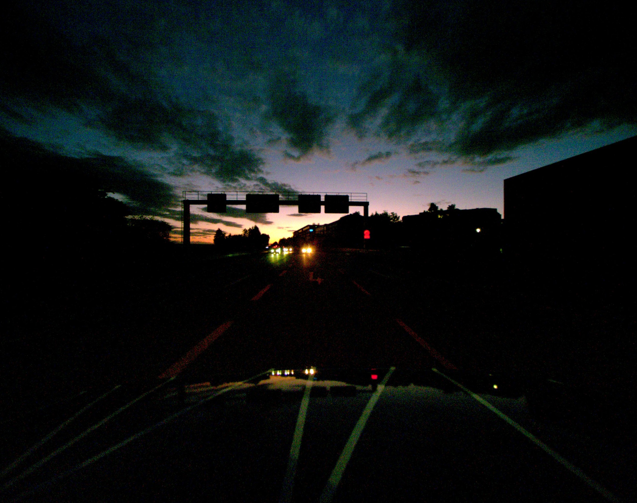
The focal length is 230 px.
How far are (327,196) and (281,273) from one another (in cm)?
1579

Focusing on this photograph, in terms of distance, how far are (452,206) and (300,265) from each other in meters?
38.7

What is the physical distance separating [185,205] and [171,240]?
4.35 m

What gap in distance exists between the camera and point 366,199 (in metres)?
27.7

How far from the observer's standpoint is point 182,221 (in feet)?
88.7

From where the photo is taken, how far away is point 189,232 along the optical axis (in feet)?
89.4

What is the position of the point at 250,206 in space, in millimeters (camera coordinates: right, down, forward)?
(-8306, -5444, 28380)

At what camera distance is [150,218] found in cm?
2449

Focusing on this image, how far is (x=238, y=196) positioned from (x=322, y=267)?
50.3 feet

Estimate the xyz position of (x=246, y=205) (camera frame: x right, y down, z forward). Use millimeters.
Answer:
(-8696, -5543, 28140)

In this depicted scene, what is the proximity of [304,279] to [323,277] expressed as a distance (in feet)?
3.50

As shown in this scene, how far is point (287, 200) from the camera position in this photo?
27.8 m

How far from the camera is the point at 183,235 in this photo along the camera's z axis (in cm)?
2688

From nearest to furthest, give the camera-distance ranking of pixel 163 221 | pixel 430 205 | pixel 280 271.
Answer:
pixel 280 271
pixel 163 221
pixel 430 205

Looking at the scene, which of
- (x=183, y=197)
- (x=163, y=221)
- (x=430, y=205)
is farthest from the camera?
(x=430, y=205)

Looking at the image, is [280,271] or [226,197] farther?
[226,197]

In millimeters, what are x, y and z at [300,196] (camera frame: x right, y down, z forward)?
(-2178, -6545, 27768)

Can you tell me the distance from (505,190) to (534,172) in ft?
20.2

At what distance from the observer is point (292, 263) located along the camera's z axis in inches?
915

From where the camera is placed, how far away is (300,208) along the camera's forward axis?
94.1ft

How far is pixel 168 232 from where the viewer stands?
26696 mm

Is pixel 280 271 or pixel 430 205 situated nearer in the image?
pixel 280 271
